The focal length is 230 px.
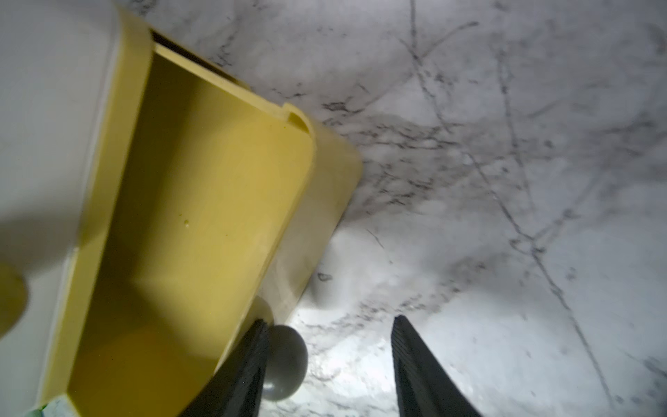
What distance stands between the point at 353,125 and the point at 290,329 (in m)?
0.100

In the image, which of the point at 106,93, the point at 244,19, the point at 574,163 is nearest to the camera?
the point at 106,93

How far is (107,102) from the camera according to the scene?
0.072m

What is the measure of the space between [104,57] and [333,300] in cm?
13.0

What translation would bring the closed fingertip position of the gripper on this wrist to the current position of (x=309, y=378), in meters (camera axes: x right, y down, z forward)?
(-0.010, 0.047, 0.044)

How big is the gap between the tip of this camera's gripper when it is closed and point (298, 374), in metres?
0.022

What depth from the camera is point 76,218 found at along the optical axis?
83 mm

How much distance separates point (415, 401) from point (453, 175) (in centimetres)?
8.4

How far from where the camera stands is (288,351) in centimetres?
10.1

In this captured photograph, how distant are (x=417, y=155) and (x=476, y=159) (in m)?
0.025

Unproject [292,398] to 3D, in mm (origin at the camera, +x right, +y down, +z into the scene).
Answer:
(-20, 113, 144)

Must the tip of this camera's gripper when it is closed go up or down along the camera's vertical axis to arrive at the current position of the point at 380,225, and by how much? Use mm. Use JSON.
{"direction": "up", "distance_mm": 40}

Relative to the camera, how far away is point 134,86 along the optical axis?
0.245ft

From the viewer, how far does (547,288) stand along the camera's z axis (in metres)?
0.096

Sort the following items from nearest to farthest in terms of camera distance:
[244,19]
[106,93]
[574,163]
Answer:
[106,93]
[574,163]
[244,19]

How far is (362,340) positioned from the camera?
126 mm

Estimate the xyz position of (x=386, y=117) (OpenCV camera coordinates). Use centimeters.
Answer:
(3.1, -4.0, 11.8)

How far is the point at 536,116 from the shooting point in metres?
0.095

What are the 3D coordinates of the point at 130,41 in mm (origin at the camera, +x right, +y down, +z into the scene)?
(-58, -45, 69)

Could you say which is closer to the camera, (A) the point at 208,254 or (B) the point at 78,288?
(B) the point at 78,288

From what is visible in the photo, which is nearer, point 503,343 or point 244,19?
point 503,343

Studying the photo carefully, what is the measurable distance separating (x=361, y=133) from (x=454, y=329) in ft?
0.326

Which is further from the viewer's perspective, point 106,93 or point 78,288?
point 78,288

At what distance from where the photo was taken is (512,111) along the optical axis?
9.8 centimetres

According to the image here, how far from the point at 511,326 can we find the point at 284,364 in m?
0.098

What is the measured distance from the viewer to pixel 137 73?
7.3 centimetres

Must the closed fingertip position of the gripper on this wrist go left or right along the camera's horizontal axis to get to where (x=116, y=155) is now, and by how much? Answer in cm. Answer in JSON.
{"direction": "left", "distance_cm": 7.3}
